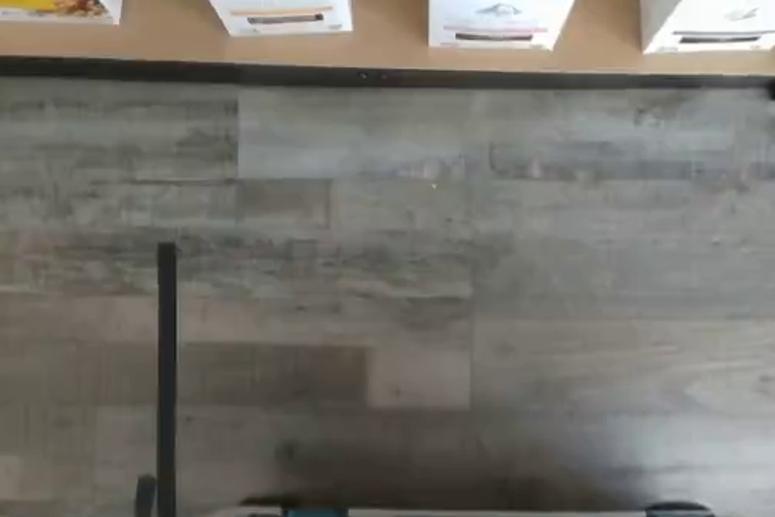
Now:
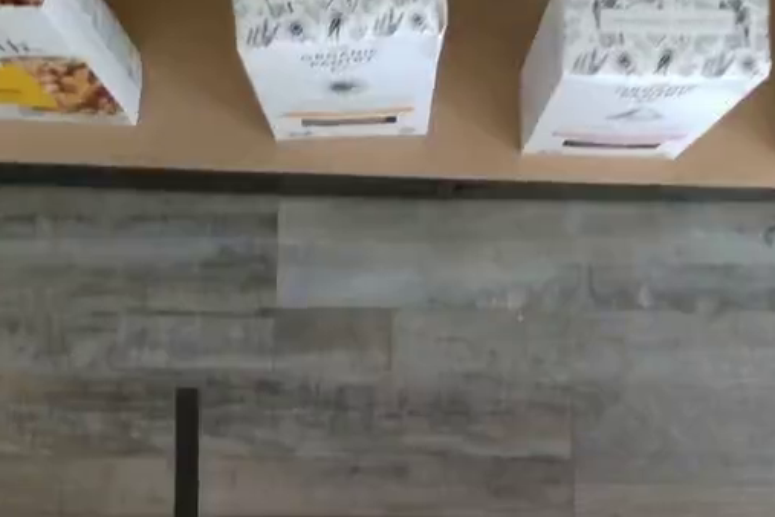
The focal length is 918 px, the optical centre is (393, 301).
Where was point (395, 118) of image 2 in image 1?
[321, 16]
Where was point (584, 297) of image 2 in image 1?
[486, 169]
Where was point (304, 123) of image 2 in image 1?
[250, 21]
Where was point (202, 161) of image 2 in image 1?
[172, 55]
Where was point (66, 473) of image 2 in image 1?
[72, 308]
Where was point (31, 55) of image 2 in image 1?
out of view
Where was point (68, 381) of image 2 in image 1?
[72, 236]
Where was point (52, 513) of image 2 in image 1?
[62, 339]
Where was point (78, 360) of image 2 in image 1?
[80, 220]
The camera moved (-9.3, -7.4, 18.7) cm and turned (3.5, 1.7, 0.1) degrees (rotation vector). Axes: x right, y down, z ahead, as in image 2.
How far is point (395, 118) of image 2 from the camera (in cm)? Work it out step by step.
Match in image 1: (321, 16)
Lens distortion: small
With the camera's turn undone = (321, 16) rotated by (-3.5, -1.7, -0.1) degrees = (295, 76)
Disparity in x = 295 - 395 = -100 px
Pixels from centre = 295 - 393 = -98 px
Depth = (focal length * move right - pixels from centre * move ahead) / disparity = (918 * (-9.3) - (-98) * 18.7) / (-100) = (-8537.4 - (-1832.6)) / (-100) = -6704.8 / (-100) = 67.0 cm
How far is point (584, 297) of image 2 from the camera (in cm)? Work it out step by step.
Match in image 1: (486, 169)
Lens distortion: small
With the camera's turn undone = (486, 169) rotated by (-3.5, -1.7, -0.1) degrees = (458, 226)
Disparity in x = 458 - 584 = -126 px
Pixels from centre = 458 - 393 = 65 px
Depth = (focal length * move right - pixels from centre * move ahead) / disparity = (918 * (-9.3) - 65 * 18.7) / (-126) = (-8537.4 - 1215.5) / (-126) = -9752.9 / (-126) = 77.4 cm
